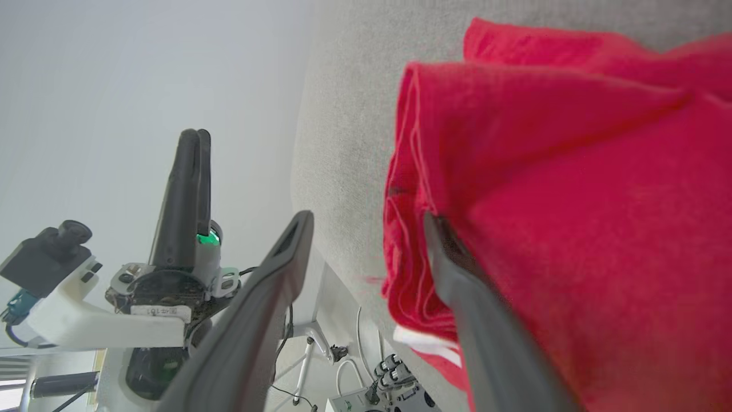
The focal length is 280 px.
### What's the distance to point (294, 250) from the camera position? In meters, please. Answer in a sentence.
That's 0.085 m.

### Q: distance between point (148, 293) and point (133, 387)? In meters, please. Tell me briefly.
Close to 0.081 m.

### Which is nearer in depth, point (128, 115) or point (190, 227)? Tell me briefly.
Point (190, 227), it seems.

